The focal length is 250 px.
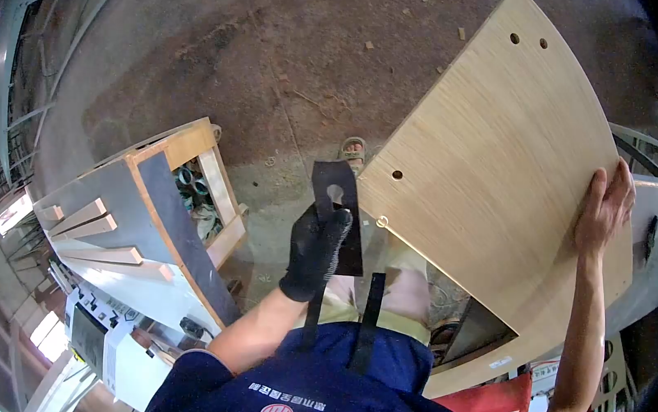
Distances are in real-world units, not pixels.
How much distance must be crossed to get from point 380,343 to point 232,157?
111.7 centimetres

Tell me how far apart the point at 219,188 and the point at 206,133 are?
257 millimetres

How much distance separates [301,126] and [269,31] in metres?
0.469

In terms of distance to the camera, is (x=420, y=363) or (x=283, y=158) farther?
(x=283, y=158)

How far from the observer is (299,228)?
0.317 metres

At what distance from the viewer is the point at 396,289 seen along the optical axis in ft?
1.906

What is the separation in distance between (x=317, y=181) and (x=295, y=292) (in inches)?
5.73

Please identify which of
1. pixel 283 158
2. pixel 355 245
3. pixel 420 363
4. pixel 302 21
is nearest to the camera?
pixel 355 245

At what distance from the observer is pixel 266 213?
136.7cm

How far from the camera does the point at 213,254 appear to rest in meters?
0.985

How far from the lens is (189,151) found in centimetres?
87.6

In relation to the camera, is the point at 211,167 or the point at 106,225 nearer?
the point at 106,225

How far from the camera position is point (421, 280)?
0.618m

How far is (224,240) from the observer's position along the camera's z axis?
3.439ft

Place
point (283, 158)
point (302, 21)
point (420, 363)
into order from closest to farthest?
point (420, 363), point (302, 21), point (283, 158)

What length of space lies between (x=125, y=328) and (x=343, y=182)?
2.033 meters

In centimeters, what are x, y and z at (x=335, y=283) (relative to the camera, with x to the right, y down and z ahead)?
(1.8, 19.4, 61.2)

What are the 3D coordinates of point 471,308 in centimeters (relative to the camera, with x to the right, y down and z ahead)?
(26.3, 18.5, 38.3)

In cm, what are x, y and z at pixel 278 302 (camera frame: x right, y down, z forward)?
(-6.7, 13.1, 32.1)

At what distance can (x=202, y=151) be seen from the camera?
0.940 metres

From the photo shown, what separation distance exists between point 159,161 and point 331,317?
1.640 ft

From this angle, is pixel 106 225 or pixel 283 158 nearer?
pixel 106 225

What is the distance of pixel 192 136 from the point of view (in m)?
0.856
